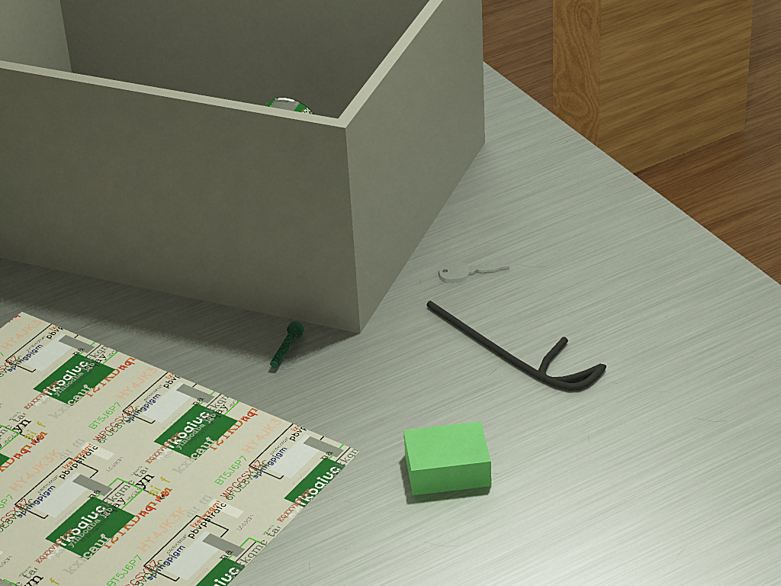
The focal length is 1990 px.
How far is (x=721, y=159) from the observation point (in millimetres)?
3127

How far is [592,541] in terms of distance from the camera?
122.1cm

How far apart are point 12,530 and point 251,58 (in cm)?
51.3

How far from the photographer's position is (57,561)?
4.032ft

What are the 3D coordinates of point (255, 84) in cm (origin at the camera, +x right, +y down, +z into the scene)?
(-11.1, -17.1, 163.1)

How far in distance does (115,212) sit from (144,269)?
50 mm

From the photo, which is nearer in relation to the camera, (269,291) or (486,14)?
(269,291)

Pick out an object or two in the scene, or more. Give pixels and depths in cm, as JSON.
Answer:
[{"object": "block", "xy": [447, 458], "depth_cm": 125.7}]

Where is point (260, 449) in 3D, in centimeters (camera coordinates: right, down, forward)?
(-8.5, 10.2, 130.4)

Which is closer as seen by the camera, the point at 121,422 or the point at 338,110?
the point at 121,422

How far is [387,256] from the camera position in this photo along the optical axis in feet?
4.659

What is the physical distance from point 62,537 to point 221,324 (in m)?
0.229

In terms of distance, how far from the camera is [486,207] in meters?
1.516

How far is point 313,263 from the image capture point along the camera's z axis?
1376 mm

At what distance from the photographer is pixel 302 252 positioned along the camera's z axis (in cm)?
137.5

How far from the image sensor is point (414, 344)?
1385 millimetres

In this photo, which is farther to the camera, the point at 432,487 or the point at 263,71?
the point at 263,71

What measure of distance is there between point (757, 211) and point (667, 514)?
183.0 centimetres
